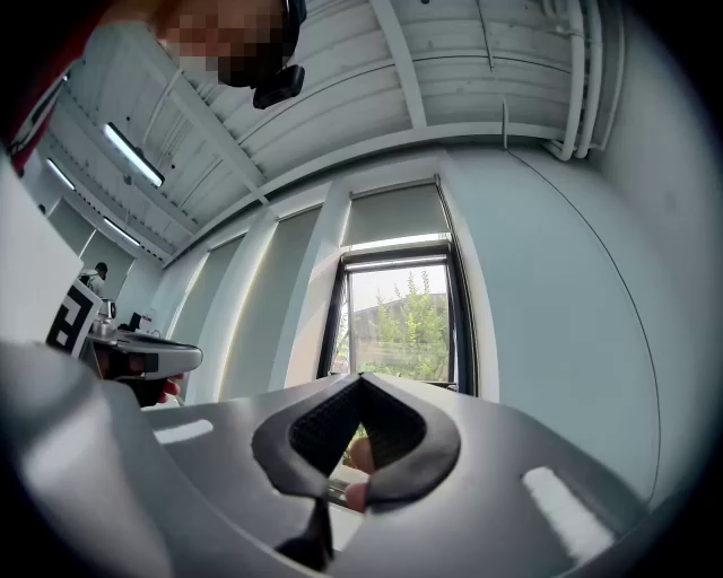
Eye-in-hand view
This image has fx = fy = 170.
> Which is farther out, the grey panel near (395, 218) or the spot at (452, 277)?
The grey panel near (395, 218) is farther.
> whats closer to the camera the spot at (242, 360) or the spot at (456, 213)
It's the spot at (456, 213).
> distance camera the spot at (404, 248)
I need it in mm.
Roughly 1010 millimeters from the viewpoint.
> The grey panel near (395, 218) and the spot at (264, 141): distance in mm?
approx 1520 millimeters
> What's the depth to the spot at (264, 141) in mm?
About 1233 millimeters from the camera.
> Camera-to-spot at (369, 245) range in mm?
Around 1127 millimeters.
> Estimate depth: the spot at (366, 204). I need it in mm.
Roughly 1322 millimeters from the viewpoint.
